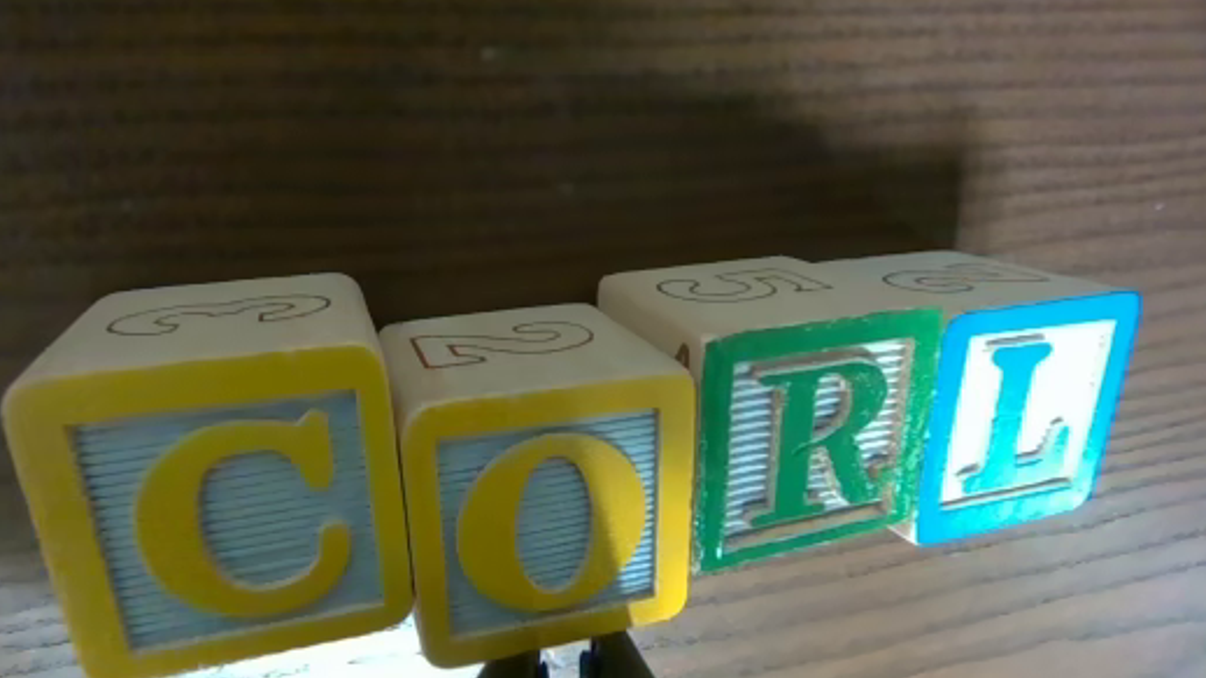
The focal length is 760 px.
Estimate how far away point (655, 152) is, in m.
0.097
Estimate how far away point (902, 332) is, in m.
0.081
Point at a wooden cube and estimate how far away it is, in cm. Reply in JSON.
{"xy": [196, 413], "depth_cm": 6.2}
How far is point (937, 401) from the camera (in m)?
0.086
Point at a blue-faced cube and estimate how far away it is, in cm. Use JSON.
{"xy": [1041, 327], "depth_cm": 8.7}
